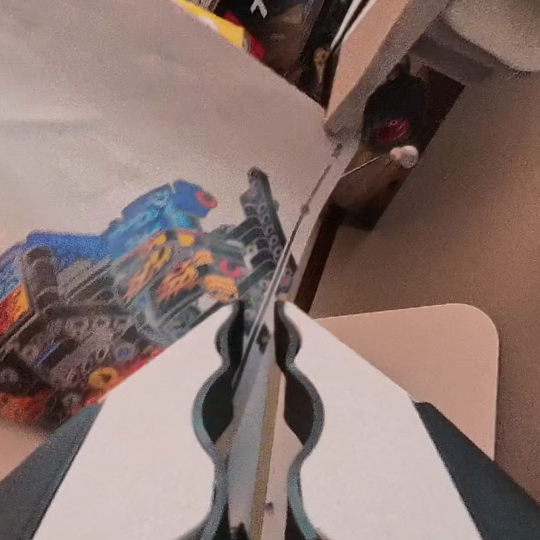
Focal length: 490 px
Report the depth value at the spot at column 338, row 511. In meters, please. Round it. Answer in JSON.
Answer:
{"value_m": 0.07}
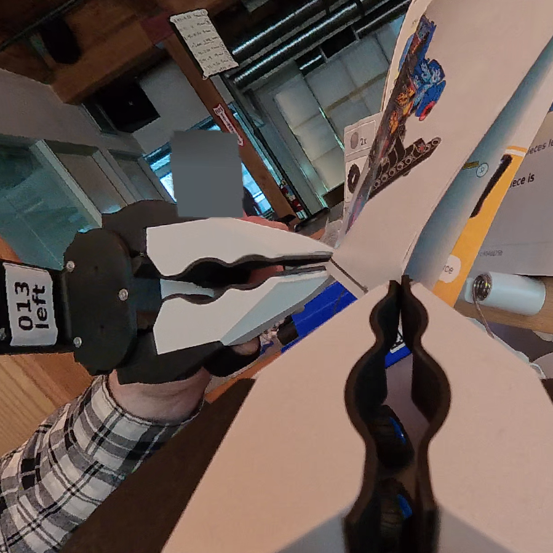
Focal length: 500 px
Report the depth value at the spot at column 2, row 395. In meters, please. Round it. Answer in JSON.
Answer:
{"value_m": 0.91}
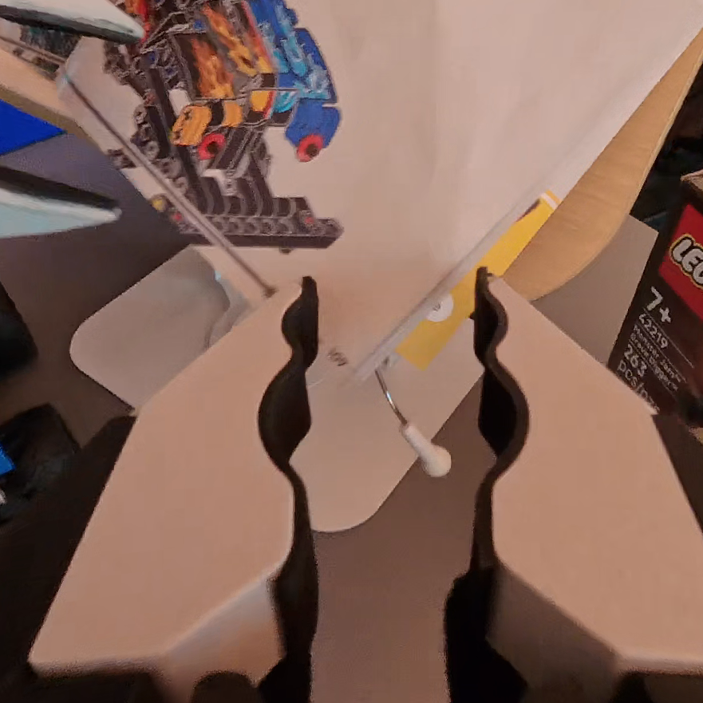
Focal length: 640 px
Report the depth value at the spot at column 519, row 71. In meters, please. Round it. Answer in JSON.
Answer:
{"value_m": 0.14}
